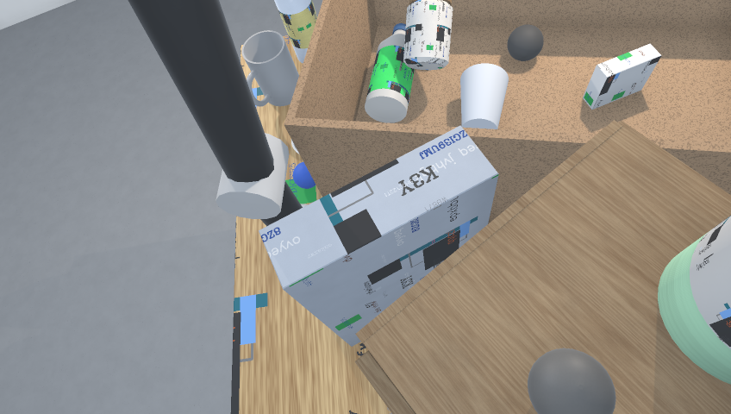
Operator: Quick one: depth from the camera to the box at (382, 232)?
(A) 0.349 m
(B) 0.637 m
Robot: (A)
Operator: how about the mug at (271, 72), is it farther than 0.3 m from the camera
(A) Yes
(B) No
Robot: (A)
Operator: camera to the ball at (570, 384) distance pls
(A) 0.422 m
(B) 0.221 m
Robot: (B)
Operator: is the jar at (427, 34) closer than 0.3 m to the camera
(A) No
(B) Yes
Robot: (A)
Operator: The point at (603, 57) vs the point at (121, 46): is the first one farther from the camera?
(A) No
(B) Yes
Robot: (A)
